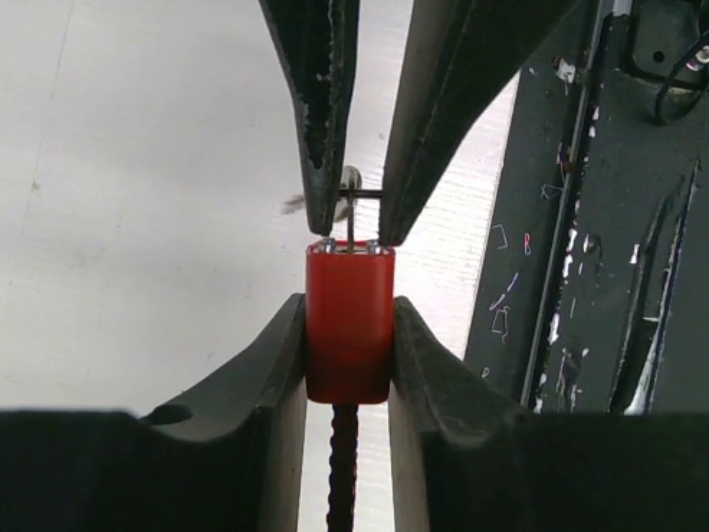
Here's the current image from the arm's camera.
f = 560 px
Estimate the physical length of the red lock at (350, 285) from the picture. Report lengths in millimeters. 30
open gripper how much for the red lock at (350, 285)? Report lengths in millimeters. 17
